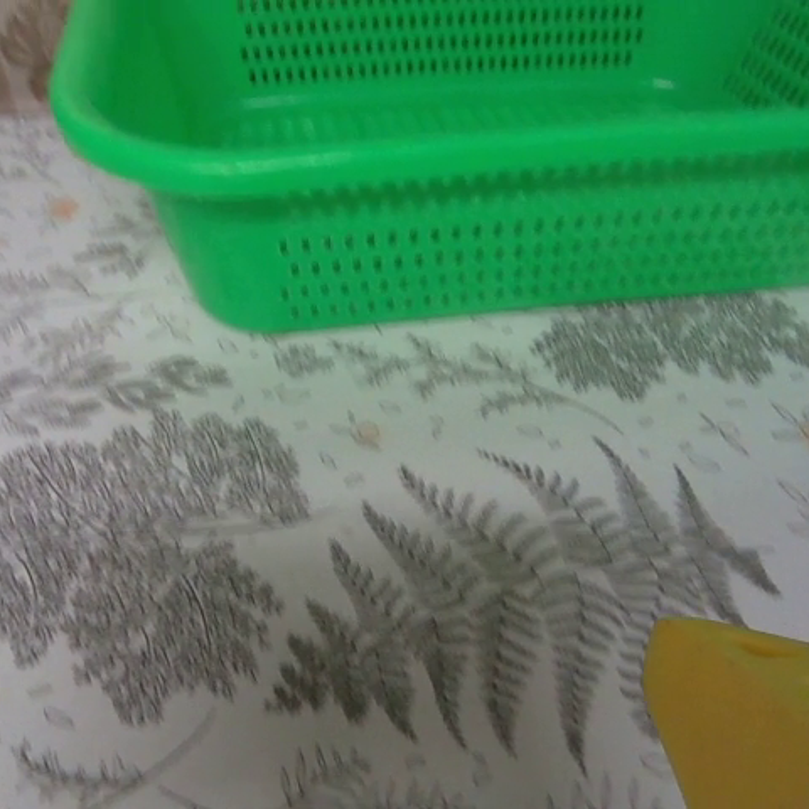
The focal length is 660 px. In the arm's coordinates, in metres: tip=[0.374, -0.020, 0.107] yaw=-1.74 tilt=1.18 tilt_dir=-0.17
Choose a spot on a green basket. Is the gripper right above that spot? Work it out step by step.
Green basket: at (476, 270)
Spot straight below the gripper: (318, 800)
Gap right in the picture ~ 0.062 m
Gap up in the picture ~ 0.165 m
Picture right, in the arm's axes = (cos(yaw), sin(yaw)) = (cos(-1.74), sin(-1.74)) = (-0.168, -0.986)
Picture up, in the arm's axes = (-sin(yaw), cos(yaw)) = (0.986, -0.168)
Move = gap right * picture right + gap up * picture up = 0.062 * (-0.168, -0.986) + 0.165 * (0.986, -0.168) = (0.152, -0.089) m
Goal = tip + move = (0.374, -0.020) + (0.152, -0.089) = (0.526, -0.109) m
Distance to move = sqrt(0.152**2 + (-0.089)**2) = 0.176 m
Lined up (within 0.02 m)? 0.176 >= 0.02, so no
